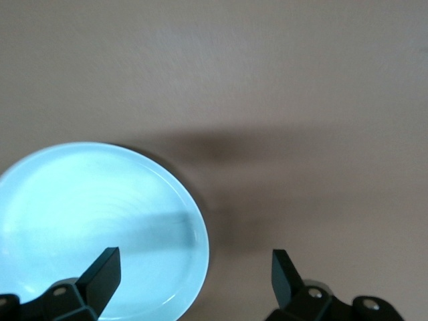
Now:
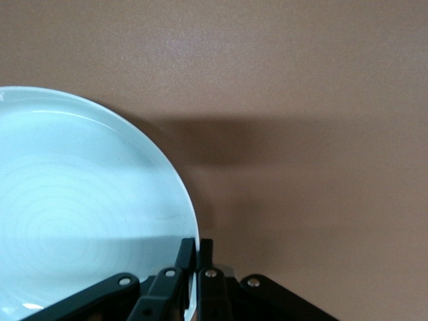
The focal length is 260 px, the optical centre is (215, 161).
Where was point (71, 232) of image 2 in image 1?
[113, 237]
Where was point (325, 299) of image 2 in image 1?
[302, 271]
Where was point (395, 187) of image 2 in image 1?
[341, 184]
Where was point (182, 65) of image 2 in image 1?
[183, 115]
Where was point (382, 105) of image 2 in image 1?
[323, 128]
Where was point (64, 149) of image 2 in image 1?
[106, 178]
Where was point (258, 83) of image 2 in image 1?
[235, 122]
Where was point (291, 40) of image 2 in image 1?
[255, 92]
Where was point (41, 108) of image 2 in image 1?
[89, 152]
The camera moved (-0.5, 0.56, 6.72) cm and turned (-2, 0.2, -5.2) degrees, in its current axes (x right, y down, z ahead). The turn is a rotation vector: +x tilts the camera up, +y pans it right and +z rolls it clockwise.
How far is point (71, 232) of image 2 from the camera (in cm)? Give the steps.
Same point in image 1: (113, 237)
Lens distortion: small
Corrected for the turn = (113, 237) rotated by (2, -0.2, 5.2) degrees = (107, 218)
Shift in x = 107 - 71 = 36 px
Pixels from centre = 107 - 215 = -108 px
Depth = (focal length * move right - pixels from centre * move ahead) / shift = (260 * (-0.5) - (-108) * 6.72) / 36 = (-130 - (-725.76)) / 36 = 595.76 / 36 = 16.5 cm
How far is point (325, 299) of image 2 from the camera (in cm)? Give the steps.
Same point in image 1: (302, 271)
Lens distortion: small
Corrected for the turn = (302, 271) rotated by (2, -0.2, 5.2) degrees = (290, 268)
Shift in x = 290 - 325 = -35 px
Pixels from centre = 290 - 215 = 75 px
Depth = (focal length * move right - pixels from centre * move ahead) / shift = (260 * (-0.5) - 75 * 6.72) / (-35) = (-130 - 504) / (-35) = -634 / (-35) = 18.1 cm
